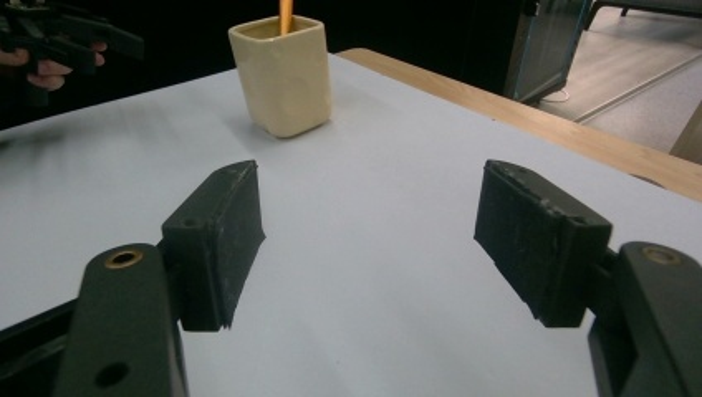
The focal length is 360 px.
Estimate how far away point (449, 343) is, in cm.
20.7
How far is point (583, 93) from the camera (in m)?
2.020
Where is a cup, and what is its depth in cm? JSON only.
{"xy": [282, 62], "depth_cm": 35.3}
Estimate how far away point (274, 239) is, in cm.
28.6
